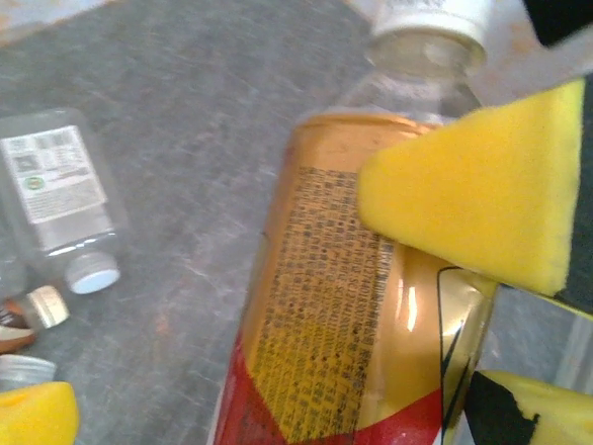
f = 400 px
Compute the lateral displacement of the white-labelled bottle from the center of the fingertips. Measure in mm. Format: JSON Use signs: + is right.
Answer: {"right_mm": -180}
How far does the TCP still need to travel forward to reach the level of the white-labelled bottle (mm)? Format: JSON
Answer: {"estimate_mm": 242}
